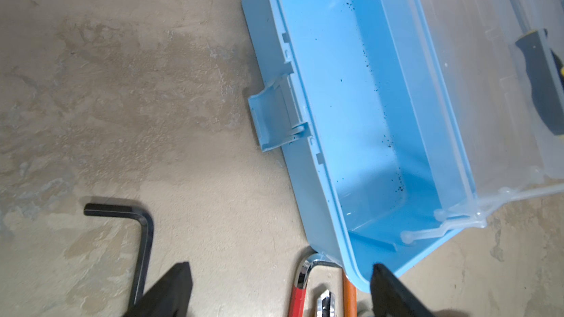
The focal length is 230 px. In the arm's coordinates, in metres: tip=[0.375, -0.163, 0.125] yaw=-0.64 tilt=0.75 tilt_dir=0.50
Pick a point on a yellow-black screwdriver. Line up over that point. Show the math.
Yellow-black screwdriver: at (544, 84)
Going straight down, the gripper lands at: (229, 237)
Gap right in the picture ≈ 0.223 m
Gap up in the picture ≈ 0.112 m
Picture right, in the arm's axes = (cos(yaw), sin(yaw)) = (cos(-0.64), sin(-0.64)) = (0.802, -0.597)
Picture up, in the arm's axes = (-sin(yaw), cos(yaw)) = (0.597, 0.802)
Move = gap right · picture right + gap up · picture up = 0.223 · (0.802, -0.597) + 0.112 · (0.597, 0.802) = (0.246, -0.043) m
New position = tip + move = (0.375, -0.163) + (0.246, -0.043) = (0.621, -0.206) m
Distance to move = √(0.246² + (-0.043)²) = 0.250 m
Lined up before moving (within 0.02 m)? 0.250 ≥ 0.02, so no
